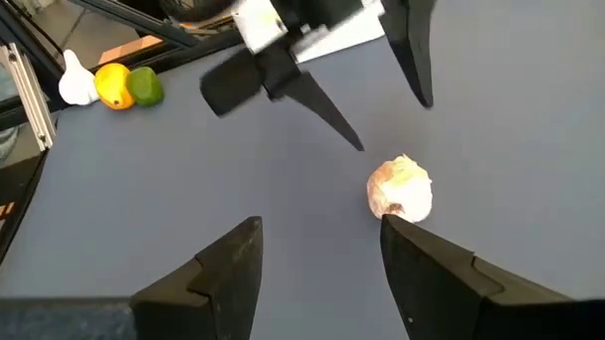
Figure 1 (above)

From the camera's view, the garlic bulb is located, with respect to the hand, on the right.
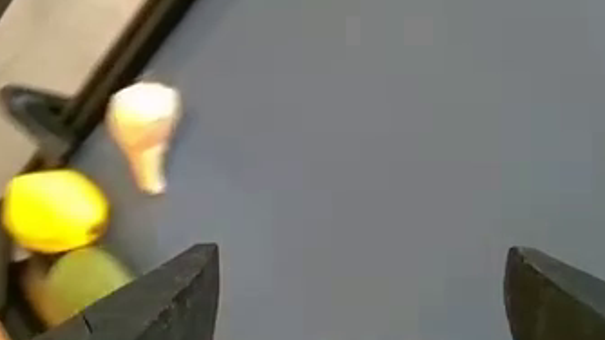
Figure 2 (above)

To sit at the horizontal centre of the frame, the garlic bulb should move right.
